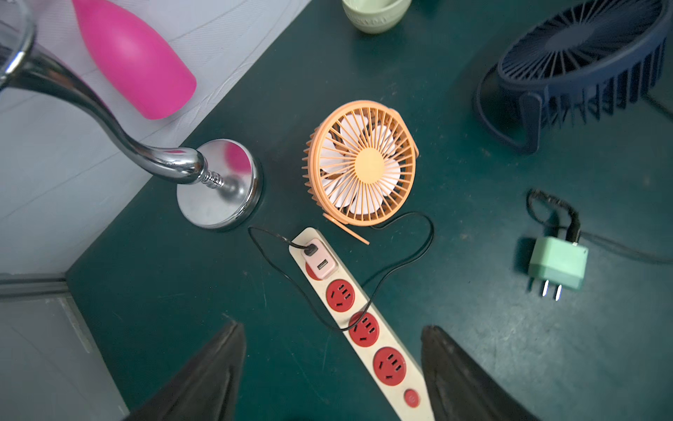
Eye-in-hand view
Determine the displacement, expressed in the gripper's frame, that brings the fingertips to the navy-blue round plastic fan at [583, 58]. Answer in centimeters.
right: 23.7 cm, up: 10.3 cm, forward: 19.5 cm
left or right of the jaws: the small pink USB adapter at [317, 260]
left
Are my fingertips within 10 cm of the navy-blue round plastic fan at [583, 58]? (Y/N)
N
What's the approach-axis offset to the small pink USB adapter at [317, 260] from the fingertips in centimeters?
17.7 cm
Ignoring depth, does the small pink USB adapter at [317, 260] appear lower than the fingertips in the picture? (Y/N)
N
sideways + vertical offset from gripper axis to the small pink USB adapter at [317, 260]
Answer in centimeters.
left: 2.0 cm, down: 10.8 cm
